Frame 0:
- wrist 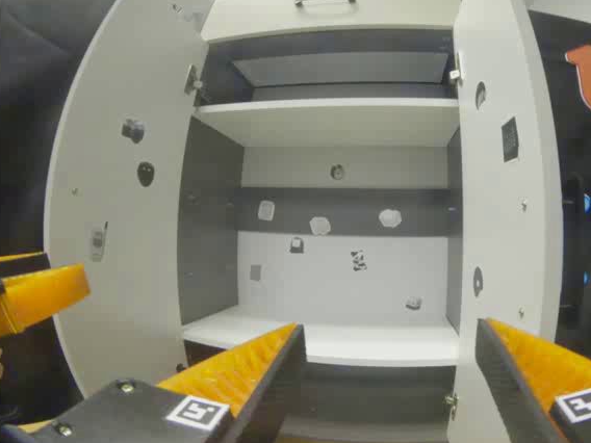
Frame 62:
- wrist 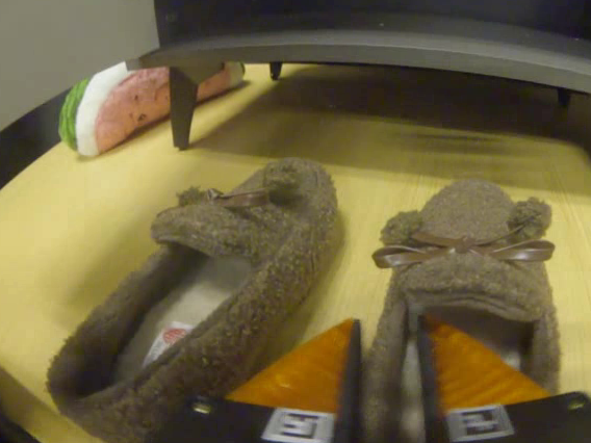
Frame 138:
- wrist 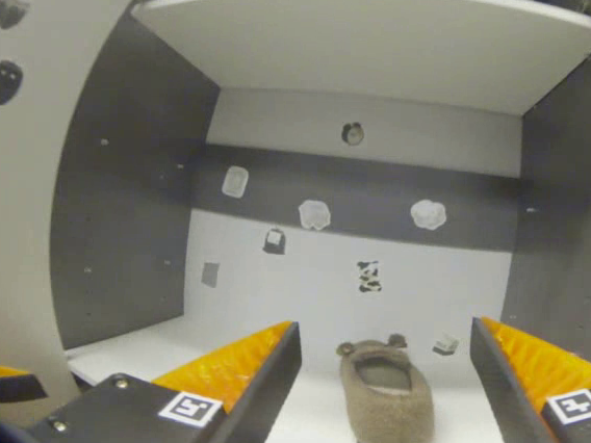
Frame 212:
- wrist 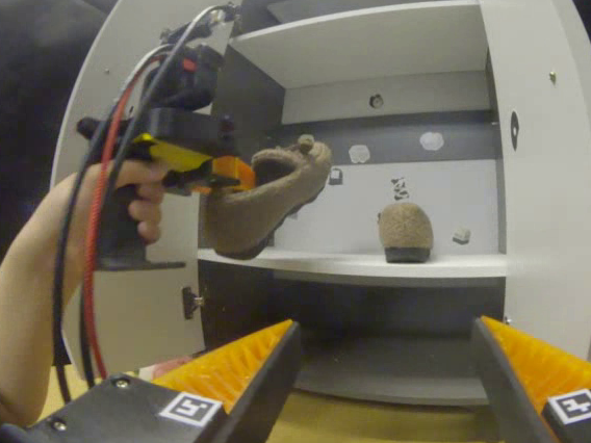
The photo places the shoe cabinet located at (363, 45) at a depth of 542mm.
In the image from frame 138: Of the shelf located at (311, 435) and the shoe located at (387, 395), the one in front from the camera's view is the shoe.
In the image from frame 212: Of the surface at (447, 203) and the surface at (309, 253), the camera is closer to the surface at (447, 203).
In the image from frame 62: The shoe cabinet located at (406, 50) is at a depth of 182mm.
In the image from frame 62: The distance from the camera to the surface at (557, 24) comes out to 269mm.
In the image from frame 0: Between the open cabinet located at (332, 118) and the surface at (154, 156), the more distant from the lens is the open cabinet located at (332, 118).
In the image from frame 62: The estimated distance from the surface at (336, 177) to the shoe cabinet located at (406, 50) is 132mm.
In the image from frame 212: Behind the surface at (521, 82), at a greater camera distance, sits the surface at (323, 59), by 413mm.
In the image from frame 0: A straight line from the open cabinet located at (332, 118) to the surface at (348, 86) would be 245mm long.
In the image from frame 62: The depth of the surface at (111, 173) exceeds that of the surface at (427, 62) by 180mm.
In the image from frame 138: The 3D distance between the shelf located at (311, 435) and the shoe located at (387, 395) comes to 104mm.
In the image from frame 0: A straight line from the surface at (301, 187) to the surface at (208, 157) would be 232mm long.
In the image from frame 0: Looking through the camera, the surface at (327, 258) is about 746mm away.
